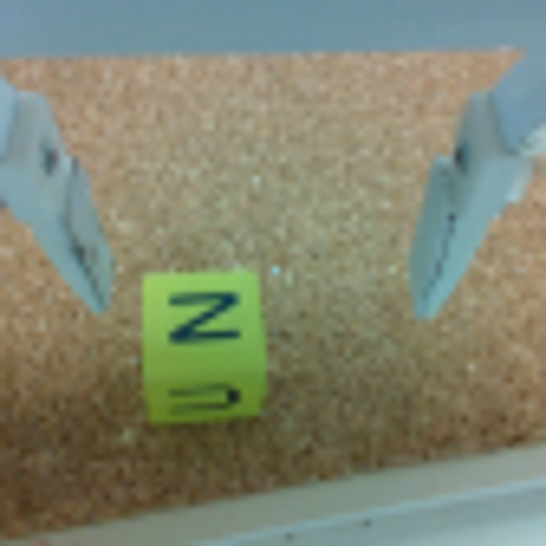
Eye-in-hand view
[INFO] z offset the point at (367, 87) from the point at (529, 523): 106 millimeters
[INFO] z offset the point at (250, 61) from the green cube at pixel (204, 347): 120 millimeters
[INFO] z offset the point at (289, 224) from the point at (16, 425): 51 millimeters
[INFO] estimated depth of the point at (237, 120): 294 millimeters
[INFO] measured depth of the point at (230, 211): 266 millimeters
